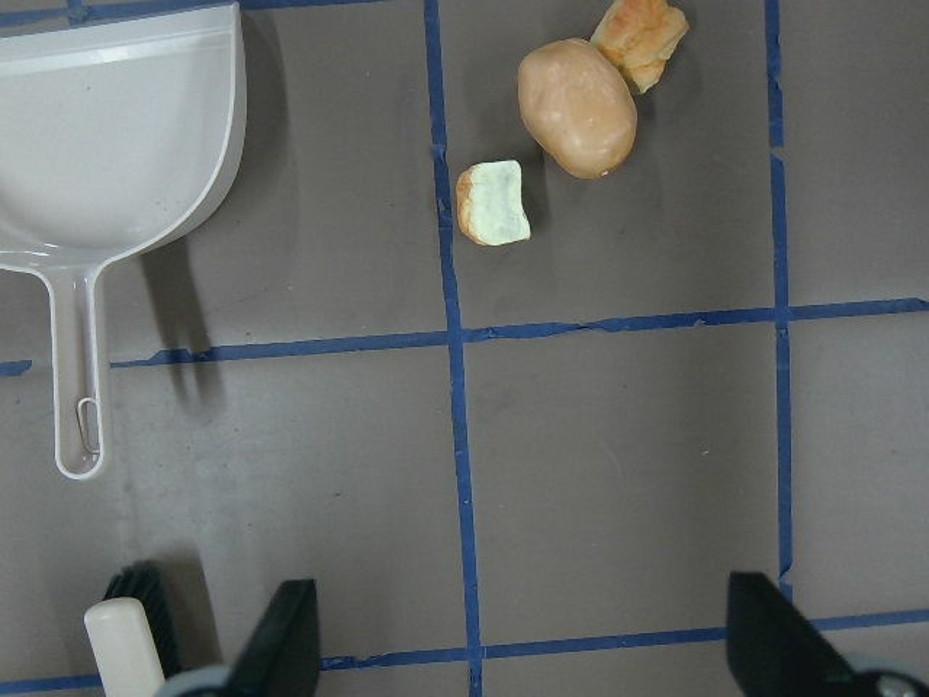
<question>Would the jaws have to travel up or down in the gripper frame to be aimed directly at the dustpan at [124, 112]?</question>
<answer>Up.</answer>
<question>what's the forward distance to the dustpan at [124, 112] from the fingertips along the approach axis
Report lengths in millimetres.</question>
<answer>322 mm.</answer>
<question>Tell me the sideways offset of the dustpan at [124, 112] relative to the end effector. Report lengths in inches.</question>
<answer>Left: 9.8 in.</answer>
